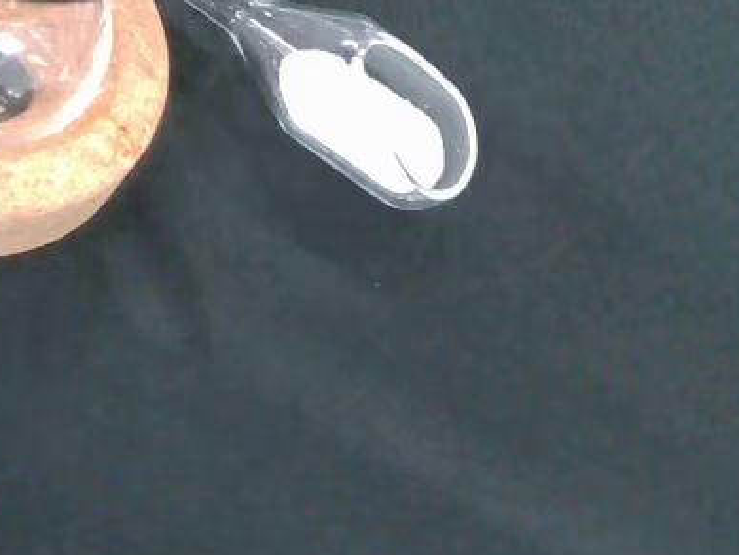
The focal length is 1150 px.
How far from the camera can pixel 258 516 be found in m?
0.266

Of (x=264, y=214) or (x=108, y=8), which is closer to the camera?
(x=108, y=8)

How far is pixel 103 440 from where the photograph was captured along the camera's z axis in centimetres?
25.4

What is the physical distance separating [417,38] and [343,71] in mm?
43

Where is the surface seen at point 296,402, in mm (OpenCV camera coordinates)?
(-18, 30, 279)

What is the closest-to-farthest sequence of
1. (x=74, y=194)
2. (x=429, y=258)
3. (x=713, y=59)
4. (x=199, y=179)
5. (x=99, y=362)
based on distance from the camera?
(x=74, y=194)
(x=99, y=362)
(x=199, y=179)
(x=429, y=258)
(x=713, y=59)

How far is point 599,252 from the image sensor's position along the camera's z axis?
33.8 cm

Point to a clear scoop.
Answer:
[362,125]

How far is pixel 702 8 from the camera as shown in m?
0.388

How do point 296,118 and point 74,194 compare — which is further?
point 296,118

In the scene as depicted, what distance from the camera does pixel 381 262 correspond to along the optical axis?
0.302 metres

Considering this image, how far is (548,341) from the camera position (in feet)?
1.051

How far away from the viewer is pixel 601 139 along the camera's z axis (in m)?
0.351

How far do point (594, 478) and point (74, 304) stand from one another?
147 mm

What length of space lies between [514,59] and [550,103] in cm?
1.7

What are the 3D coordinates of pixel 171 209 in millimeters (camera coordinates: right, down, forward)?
(-48, -17, 277)

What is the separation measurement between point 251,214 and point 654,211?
13.2 cm

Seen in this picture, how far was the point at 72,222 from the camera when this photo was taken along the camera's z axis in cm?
25.3
